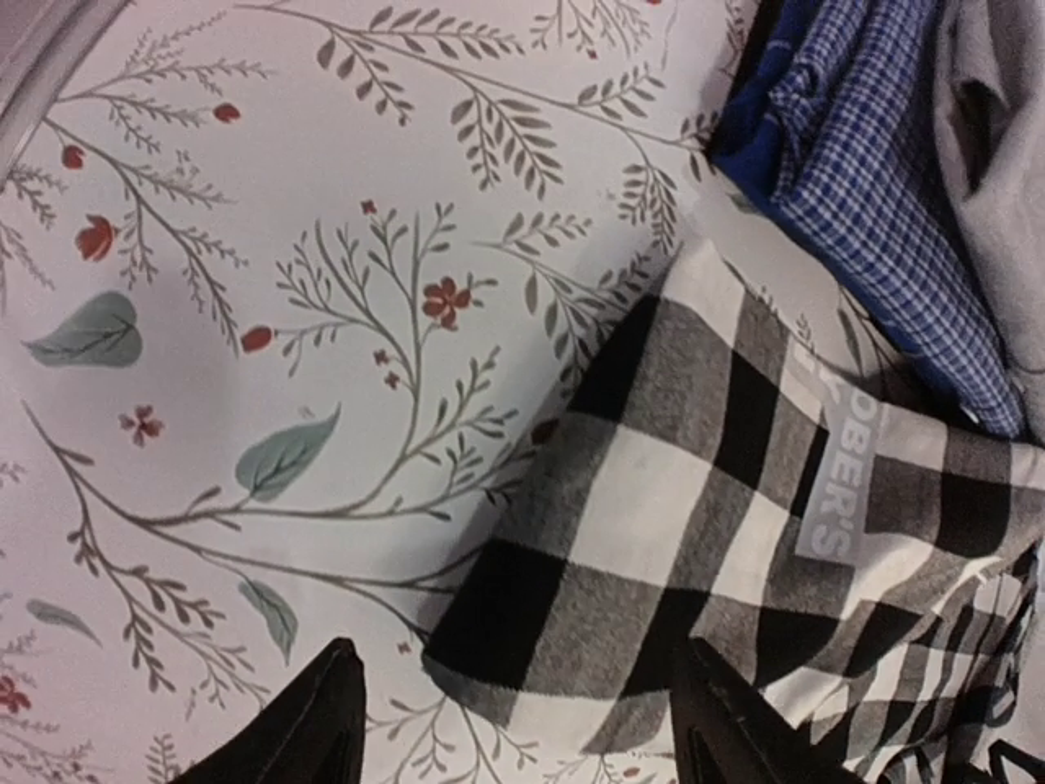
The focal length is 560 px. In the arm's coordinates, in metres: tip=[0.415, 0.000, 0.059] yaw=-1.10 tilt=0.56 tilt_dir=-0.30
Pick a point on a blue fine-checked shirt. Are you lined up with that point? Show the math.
Blue fine-checked shirt: pixel (825, 138)
Going straight down, the gripper lands at: (432, 558)
Offset right in the picture ~ 0.111 m
Offset up in the picture ~ 0.125 m
Picture right, in the arm's axes = (cos(yaw), sin(yaw)) = (cos(-1.10), sin(-1.10)) = (0.454, -0.891)
Picture up, in the arm's axes = (-sin(yaw), cos(yaw)) = (0.891, 0.454)
Move = offset right * picture right + offset up * picture up = 0.111 * (0.454, -0.891) + 0.125 * (0.891, 0.454) = (0.162, -0.042) m
Goal = tip + move = (0.415, 0.000) + (0.162, -0.042) = (0.577, -0.042) m
Length of the move = sqrt(0.162**2 + (-0.042)**2) = 0.167 m
Lined up (within 0.02 m)? 0.167 >= 0.02, so no
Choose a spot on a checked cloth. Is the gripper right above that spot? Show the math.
Checked cloth: pixel (647, 534)
Going straight down, the gripper lands at: (432, 558)
Offset right in the picture ~ 0.054 m
Offset up in the picture ~ 0.007 m
Picture right, in the arm's axes = (cos(yaw), sin(yaw)) = (cos(-1.10), sin(-1.10)) = (0.454, -0.891)
Picture up, in the arm's axes = (-sin(yaw), cos(yaw)) = (0.891, 0.454)
Move = offset right * picture right + offset up * picture up = 0.054 * (0.454, -0.891) + 0.007 * (0.891, 0.454) = (0.031, -0.045) m
Goal = tip + move = (0.415, 0.000) + (0.031, -0.045) = (0.446, -0.045) m
Length of the move = sqrt(0.031**2 + (-0.045)**2) = 0.055 m
Lined up (within 0.02 m)? 0.055 >= 0.02, so no
